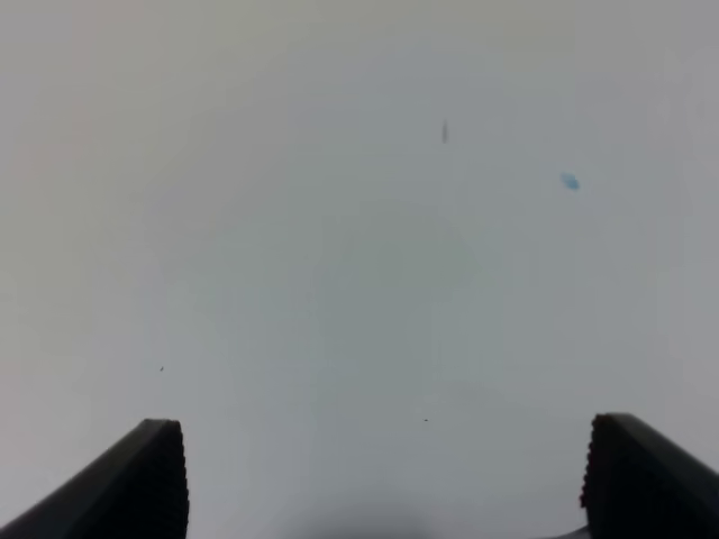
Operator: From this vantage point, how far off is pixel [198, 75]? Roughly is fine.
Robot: 0.37 metres from the camera.
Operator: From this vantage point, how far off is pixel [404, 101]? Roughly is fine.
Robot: 0.37 metres from the camera.
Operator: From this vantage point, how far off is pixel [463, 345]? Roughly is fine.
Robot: 0.37 metres from the camera.
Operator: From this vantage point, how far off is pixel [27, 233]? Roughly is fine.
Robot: 0.36 metres from the camera.
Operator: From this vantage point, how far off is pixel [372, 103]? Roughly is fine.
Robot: 0.37 metres from the camera.
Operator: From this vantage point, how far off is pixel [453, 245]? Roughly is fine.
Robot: 0.37 metres from the camera.
